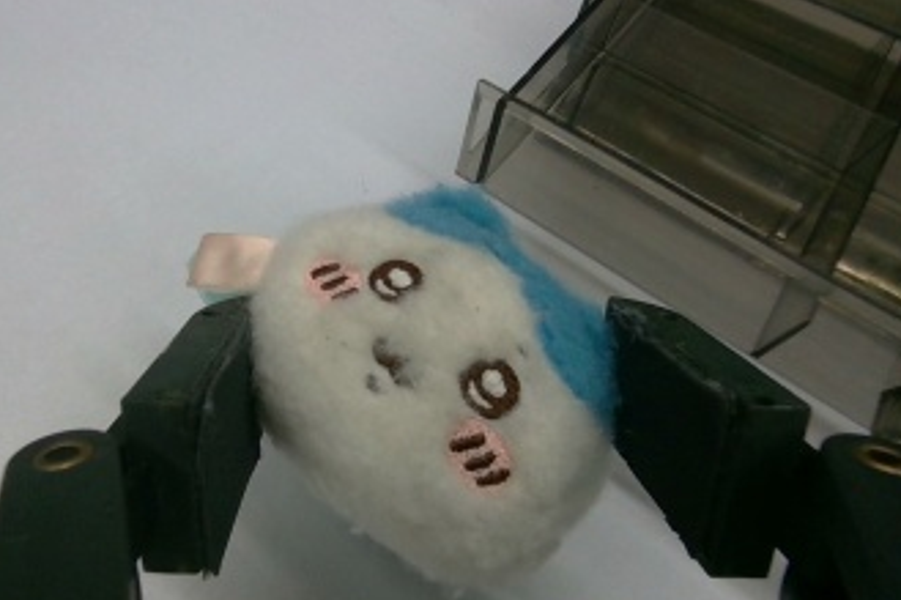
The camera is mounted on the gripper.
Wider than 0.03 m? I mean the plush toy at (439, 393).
yes
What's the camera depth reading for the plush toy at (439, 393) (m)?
0.068 m
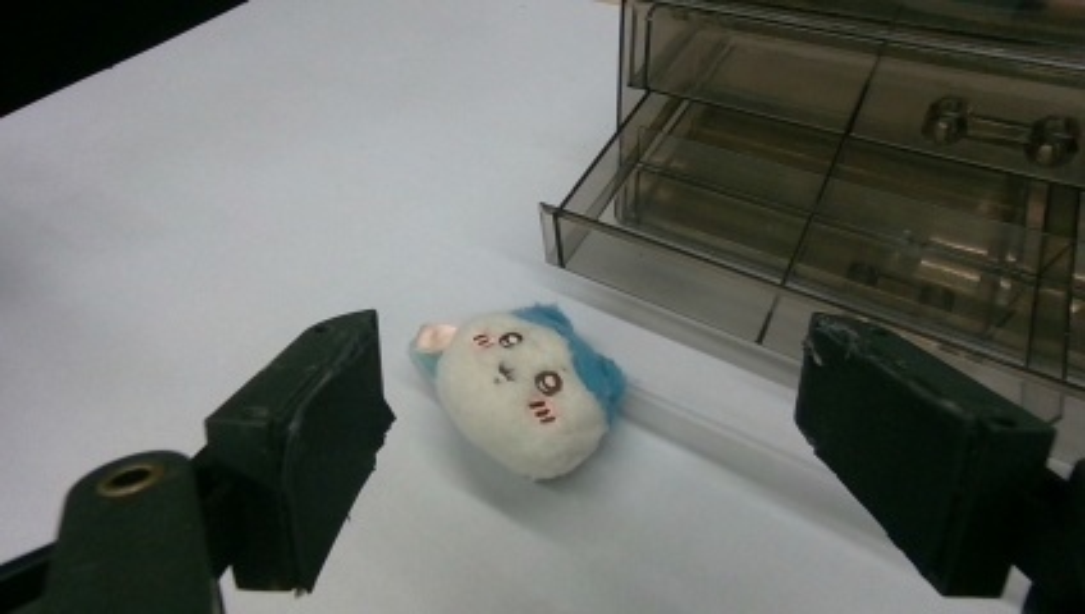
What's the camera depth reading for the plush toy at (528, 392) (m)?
0.171 m
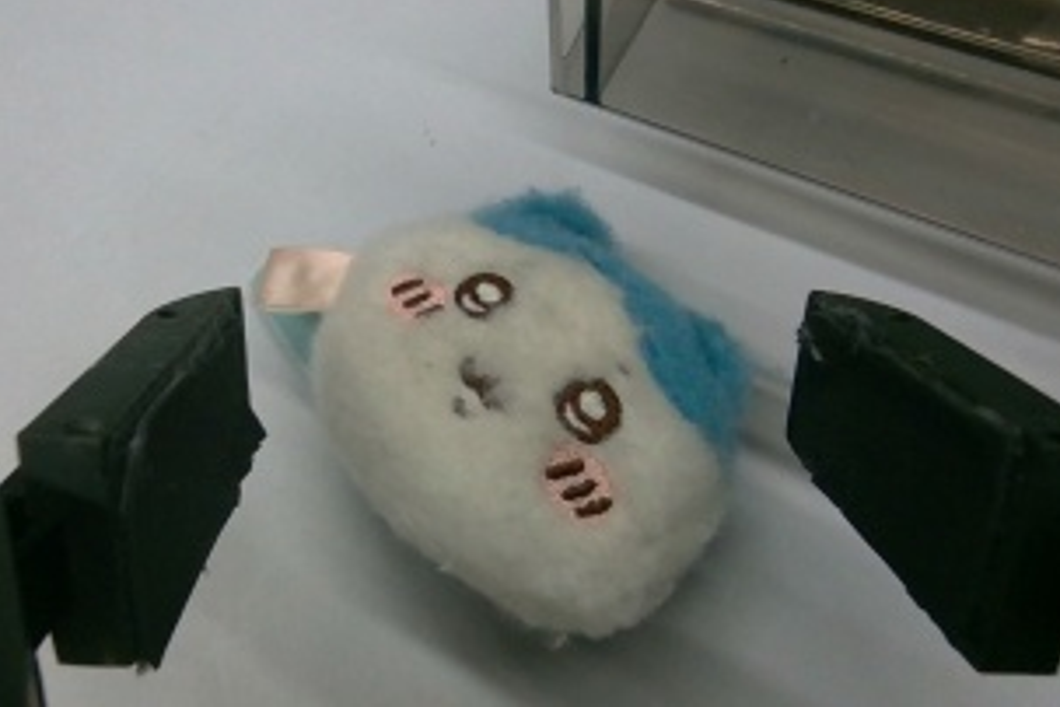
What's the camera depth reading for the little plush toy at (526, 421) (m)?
0.094 m
